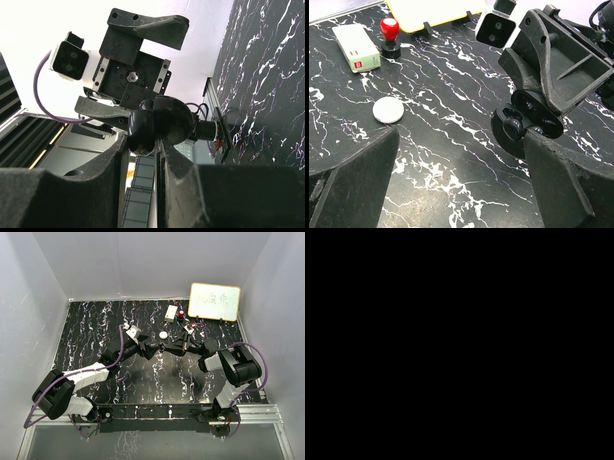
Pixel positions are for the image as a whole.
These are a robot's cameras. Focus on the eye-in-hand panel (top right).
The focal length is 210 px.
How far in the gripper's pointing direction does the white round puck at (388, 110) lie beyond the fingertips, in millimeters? 140 mm
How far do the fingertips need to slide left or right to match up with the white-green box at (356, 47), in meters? Left 0.200 m
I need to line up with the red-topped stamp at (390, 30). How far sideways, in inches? Left 5.5 in
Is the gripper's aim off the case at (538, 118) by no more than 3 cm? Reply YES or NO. NO
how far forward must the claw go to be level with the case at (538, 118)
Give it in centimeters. 1.6 cm
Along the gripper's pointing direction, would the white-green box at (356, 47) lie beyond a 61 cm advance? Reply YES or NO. NO
